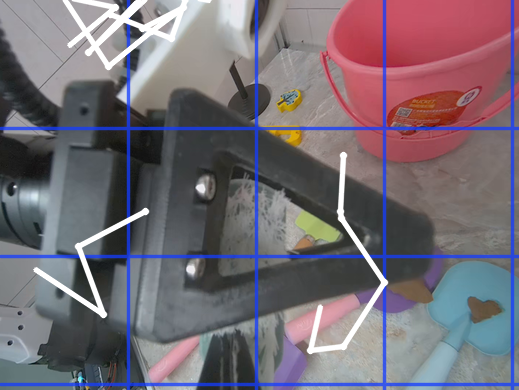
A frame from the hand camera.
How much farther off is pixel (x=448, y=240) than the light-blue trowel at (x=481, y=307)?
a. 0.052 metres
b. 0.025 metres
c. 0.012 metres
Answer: a
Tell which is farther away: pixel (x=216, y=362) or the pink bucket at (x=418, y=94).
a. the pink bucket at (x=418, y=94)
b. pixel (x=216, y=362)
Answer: a
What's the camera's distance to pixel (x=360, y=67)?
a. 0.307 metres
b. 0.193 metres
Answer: a
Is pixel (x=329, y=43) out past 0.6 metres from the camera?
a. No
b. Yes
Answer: a
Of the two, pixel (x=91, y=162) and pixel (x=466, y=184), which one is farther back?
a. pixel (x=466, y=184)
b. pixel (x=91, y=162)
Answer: a
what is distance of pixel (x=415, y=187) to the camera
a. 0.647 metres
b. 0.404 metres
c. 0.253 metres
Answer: b
